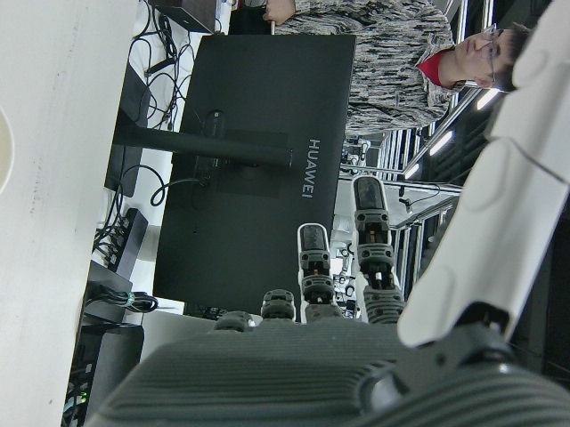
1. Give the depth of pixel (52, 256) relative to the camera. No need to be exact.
Its depth is about 0.51 m.
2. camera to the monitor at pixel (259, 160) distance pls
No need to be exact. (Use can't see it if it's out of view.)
About 0.68 m.
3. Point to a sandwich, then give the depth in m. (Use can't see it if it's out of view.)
can't see it
